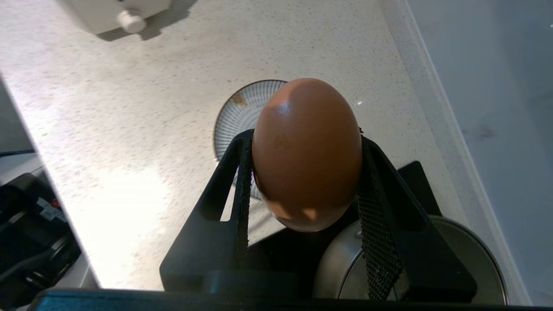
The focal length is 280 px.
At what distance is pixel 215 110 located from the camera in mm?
416

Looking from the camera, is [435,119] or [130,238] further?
[435,119]

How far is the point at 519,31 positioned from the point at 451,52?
91mm

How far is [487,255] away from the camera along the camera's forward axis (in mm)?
338

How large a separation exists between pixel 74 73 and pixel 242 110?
23.7 centimetres

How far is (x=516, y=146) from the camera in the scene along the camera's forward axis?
0.387 meters

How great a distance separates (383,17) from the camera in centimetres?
48.6

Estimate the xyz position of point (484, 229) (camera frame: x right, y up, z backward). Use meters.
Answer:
(0.343, -0.121, -0.459)

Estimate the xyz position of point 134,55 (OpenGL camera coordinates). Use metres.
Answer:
(-0.208, 0.145, -0.399)

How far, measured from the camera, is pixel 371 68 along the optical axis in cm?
47.1

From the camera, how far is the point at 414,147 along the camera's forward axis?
47.3cm

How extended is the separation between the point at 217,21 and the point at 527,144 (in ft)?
1.563

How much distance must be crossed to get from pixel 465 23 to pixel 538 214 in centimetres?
29.1

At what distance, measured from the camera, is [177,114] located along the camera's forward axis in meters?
0.405

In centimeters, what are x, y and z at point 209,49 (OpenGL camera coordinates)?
(-10.4, 16.2, -42.1)

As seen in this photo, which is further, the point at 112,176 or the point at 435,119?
the point at 435,119

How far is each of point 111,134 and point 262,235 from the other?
0.258 m

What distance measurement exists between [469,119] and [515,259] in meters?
0.240

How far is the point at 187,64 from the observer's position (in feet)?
1.353

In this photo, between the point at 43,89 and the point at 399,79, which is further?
the point at 399,79

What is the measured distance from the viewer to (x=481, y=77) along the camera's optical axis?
1.298 feet
